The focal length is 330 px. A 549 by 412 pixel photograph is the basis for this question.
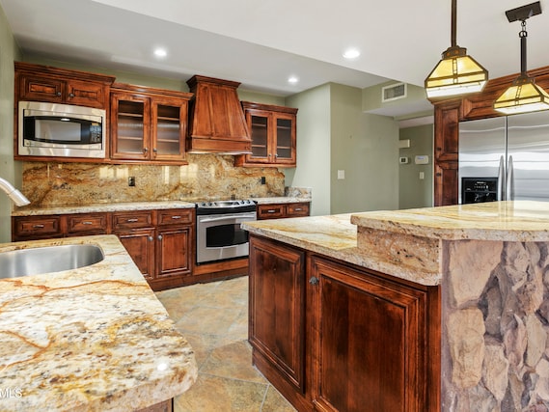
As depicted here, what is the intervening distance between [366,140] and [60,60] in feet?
13.0

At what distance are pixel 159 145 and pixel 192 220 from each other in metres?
1.01

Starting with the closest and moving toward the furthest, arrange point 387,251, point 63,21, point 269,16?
point 387,251
point 269,16
point 63,21

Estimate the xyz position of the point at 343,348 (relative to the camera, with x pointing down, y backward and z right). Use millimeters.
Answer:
(622, -1471, 297)

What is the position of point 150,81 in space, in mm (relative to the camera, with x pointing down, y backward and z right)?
(-1562, -4140, -1566)

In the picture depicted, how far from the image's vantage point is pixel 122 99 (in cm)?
366

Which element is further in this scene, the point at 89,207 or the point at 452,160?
the point at 452,160

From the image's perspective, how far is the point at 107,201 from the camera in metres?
3.92

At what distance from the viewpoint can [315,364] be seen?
1.63m

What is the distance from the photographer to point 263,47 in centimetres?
337

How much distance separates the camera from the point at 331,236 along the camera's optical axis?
69.3 inches

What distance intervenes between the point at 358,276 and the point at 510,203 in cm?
151

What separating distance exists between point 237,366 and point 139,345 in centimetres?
178

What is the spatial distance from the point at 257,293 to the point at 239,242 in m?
2.10

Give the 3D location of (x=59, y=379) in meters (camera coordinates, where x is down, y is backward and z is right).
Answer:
(0.28, -0.52, -0.35)

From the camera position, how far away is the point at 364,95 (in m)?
4.79

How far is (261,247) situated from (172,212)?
2.00 meters

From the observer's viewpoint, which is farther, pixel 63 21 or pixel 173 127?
pixel 173 127

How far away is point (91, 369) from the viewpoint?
1.83 ft

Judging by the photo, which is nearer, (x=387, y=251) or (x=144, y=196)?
(x=387, y=251)

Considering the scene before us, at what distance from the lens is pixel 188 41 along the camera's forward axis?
319cm

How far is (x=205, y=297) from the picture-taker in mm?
3511

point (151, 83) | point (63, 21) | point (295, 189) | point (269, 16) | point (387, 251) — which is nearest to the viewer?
point (387, 251)
